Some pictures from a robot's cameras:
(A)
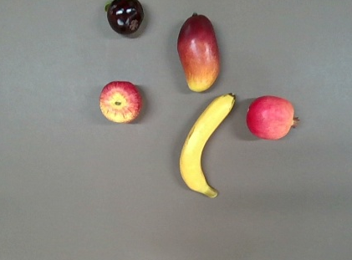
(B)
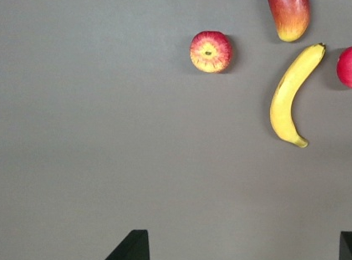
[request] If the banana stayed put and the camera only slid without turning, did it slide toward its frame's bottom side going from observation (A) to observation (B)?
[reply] yes
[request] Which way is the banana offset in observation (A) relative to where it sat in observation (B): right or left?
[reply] left
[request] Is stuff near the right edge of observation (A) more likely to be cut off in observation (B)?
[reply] yes
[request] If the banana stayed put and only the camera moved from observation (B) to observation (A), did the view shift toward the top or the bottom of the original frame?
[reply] the top
